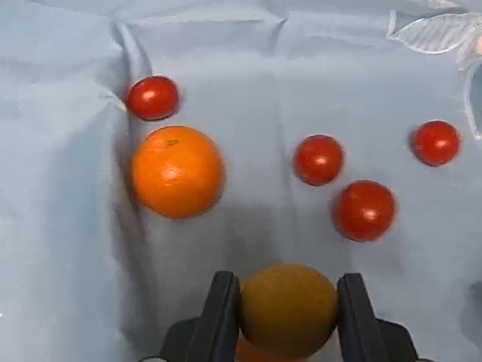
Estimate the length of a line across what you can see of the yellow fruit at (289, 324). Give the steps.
Real size ≈ 2.5 cm
Edges: (289, 263), (289, 358)
Size in pixels = 358 − 263 = 95 px
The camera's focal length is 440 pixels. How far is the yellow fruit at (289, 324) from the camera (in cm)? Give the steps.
Distance from the camera = focal length × real size ÷ size in pixels = 440 × 2.5 ÷ 95 = 11.6 cm
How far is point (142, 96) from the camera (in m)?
0.241
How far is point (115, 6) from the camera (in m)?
0.296
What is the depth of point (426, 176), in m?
0.269
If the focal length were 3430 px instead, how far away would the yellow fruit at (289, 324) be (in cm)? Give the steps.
Distance from the camera = focal length × real size ÷ size in pixels = 3430 × 2.5 ÷ 95 = 90.3 cm
